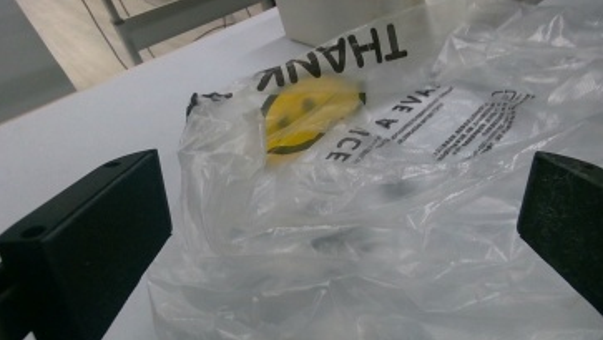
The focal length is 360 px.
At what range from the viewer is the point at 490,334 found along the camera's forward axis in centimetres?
13.5

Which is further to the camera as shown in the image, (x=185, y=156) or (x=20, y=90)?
(x=20, y=90)

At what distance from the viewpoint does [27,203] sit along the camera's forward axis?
0.895 feet

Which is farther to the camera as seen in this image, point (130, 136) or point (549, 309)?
point (130, 136)

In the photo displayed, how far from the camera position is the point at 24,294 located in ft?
0.197

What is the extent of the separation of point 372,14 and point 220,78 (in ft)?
0.563

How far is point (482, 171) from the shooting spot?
19.4 cm

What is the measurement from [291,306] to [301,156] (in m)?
0.123

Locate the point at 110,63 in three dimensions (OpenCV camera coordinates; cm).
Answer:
(-100.2, -55.9, 193.8)

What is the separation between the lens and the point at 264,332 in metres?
0.144

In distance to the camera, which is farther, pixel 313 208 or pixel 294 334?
pixel 313 208

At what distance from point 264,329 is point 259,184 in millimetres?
81

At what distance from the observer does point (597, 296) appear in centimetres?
7.1

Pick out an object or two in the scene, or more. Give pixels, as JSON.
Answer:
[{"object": "clear plastic bag", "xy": [399, 188]}]

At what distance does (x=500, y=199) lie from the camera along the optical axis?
0.181 metres

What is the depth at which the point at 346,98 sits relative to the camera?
11.18 inches

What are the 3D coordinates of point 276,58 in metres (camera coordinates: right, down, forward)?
(-0.027, -0.122, 0.396)

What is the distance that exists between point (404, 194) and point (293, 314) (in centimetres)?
9.1
